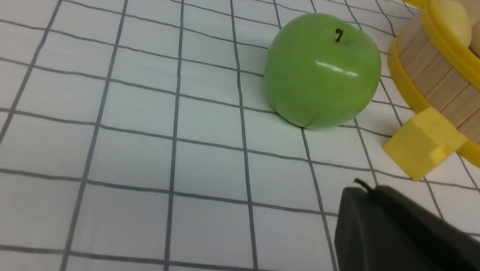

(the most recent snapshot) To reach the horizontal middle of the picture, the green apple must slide left.
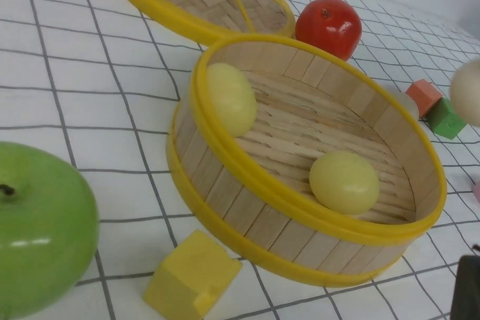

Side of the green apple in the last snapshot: left.
